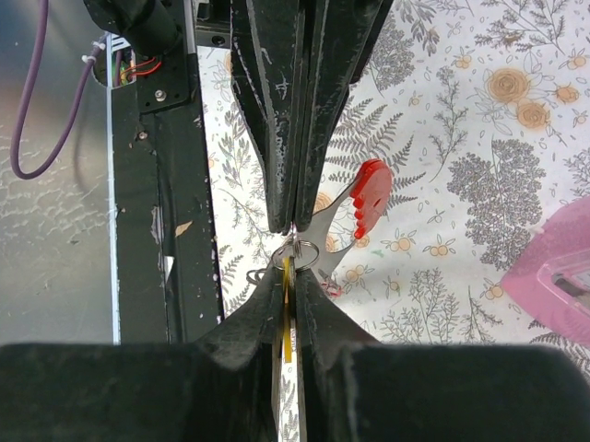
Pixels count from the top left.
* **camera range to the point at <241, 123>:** 47.1 centimetres.
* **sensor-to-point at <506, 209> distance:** 38.6 centimetres.
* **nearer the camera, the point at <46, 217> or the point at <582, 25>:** The point at <582, 25>.
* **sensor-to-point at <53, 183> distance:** 50.9 centimetres.
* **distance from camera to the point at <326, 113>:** 13.5 centimetres.
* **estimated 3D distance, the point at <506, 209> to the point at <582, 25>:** 21.4 centimetres.
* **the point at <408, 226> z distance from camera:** 40.2 centimetres.
